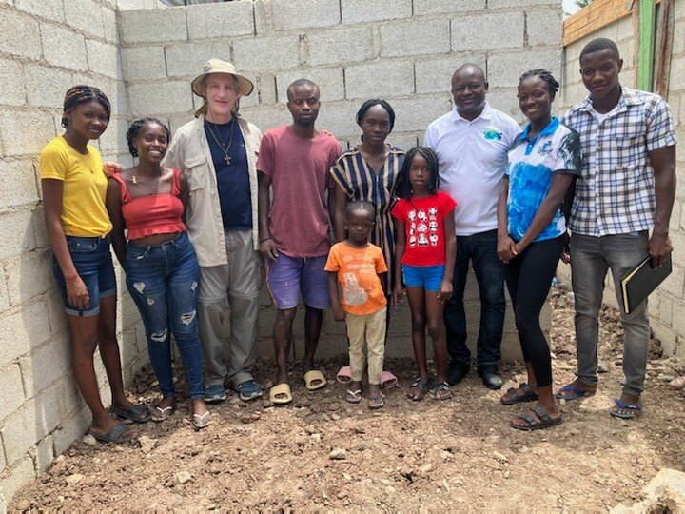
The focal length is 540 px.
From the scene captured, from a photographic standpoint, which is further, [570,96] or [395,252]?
[570,96]

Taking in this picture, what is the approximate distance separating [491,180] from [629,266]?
37.5 inches

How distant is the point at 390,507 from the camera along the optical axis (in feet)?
8.41

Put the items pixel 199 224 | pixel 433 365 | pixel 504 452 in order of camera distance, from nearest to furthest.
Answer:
1. pixel 504 452
2. pixel 199 224
3. pixel 433 365

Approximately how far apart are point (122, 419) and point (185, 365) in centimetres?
53

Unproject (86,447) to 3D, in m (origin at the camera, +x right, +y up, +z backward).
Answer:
(-1.51, -1.12, -3.20)

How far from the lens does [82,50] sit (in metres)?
3.55

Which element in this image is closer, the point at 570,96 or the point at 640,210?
the point at 640,210

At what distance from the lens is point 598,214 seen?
3.12 metres

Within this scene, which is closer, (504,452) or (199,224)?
(504,452)

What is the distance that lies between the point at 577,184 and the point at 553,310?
2.70 m

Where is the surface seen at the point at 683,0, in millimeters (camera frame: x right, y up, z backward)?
(2528, 1900, -4035)

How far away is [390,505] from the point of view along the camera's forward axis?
8.45 ft

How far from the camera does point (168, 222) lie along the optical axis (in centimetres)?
327

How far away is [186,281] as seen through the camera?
11.1 feet

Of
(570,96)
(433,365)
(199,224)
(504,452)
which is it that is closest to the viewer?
(504,452)

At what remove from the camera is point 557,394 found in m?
3.56

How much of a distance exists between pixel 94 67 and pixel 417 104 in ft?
7.44

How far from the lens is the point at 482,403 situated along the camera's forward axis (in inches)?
140

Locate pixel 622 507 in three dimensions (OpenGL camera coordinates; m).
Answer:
(1.25, -1.12, -2.43)

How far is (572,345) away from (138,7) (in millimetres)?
4500

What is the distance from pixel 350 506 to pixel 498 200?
6.57 ft

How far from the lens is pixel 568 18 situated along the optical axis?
7.03 meters
